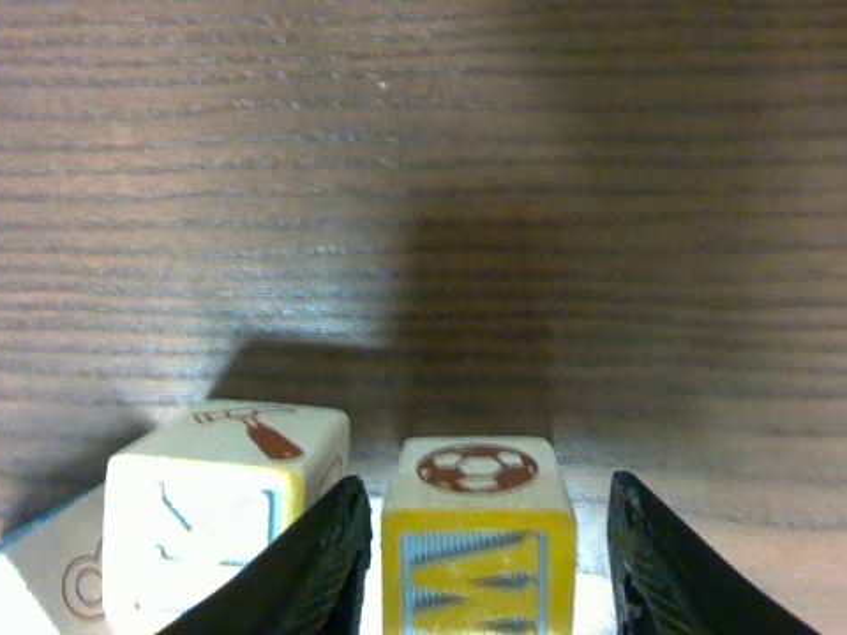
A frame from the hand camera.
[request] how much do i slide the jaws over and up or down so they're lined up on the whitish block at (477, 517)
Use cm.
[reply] 0.0 cm to the right / 0.8 cm up
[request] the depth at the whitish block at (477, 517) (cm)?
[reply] about 8.5 cm
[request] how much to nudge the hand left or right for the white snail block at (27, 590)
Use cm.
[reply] 6.9 cm to the left
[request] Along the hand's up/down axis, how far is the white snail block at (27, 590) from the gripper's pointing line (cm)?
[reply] 0.4 cm down
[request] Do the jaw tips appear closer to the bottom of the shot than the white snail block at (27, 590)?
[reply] no
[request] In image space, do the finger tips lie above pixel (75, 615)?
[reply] yes
